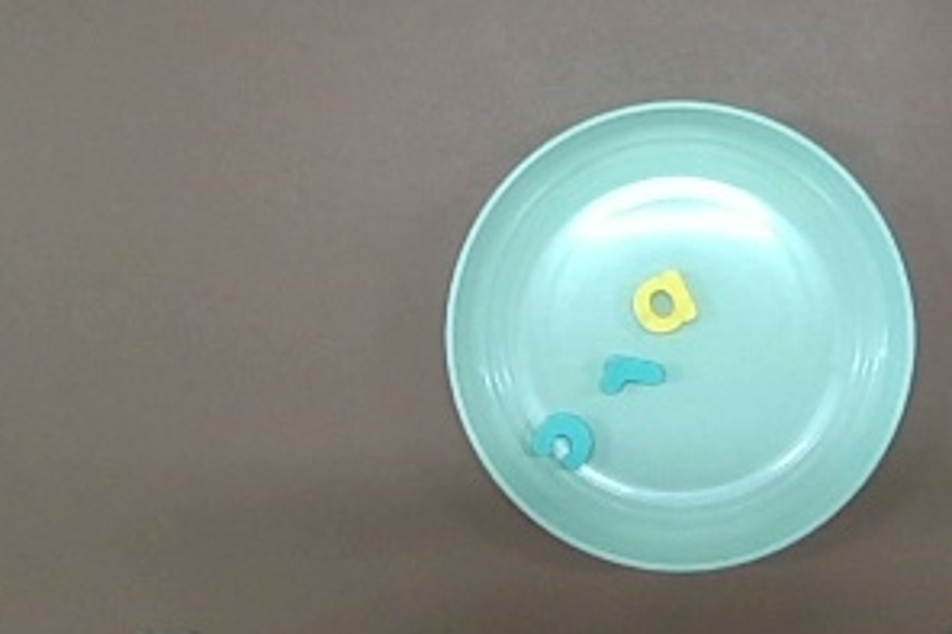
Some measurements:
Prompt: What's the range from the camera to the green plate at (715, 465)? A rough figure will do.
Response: 54 cm

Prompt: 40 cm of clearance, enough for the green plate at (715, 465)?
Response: yes

